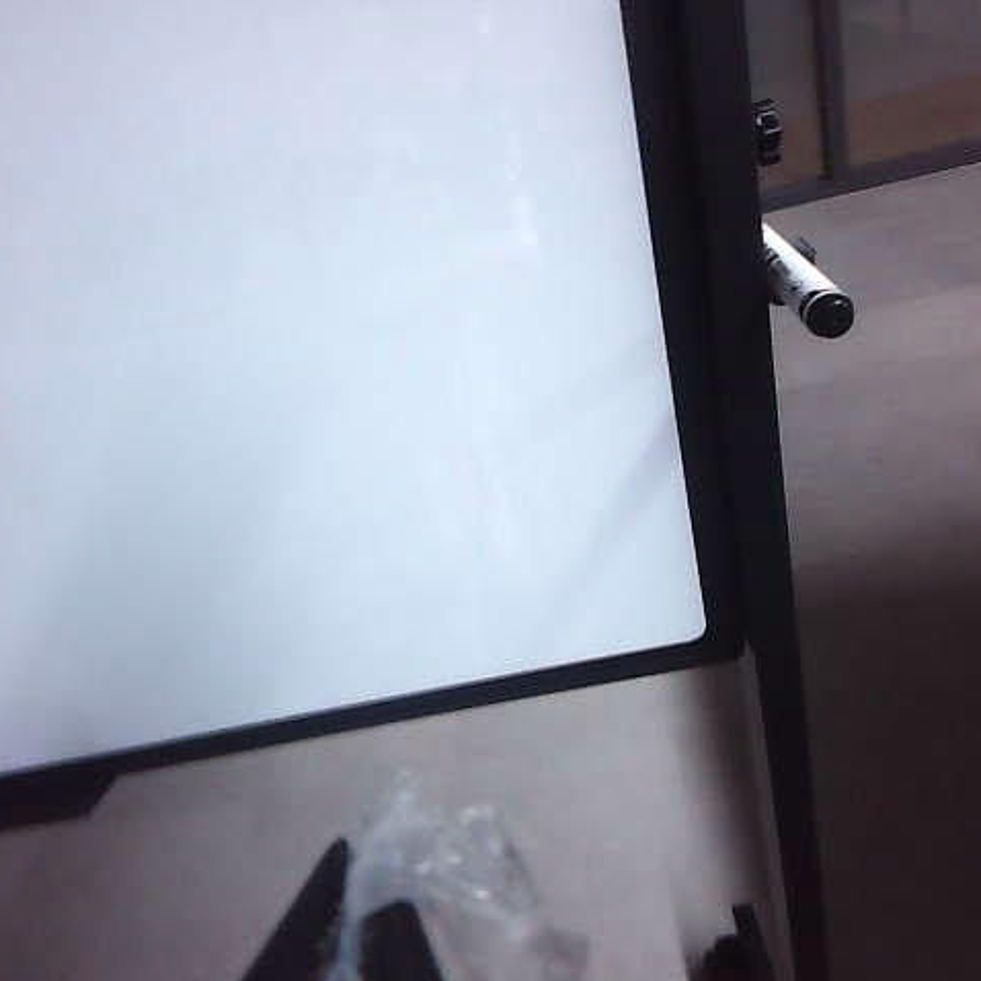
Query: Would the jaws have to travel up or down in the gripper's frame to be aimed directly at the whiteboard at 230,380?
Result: down
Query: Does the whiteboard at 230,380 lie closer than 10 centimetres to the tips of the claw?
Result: nope
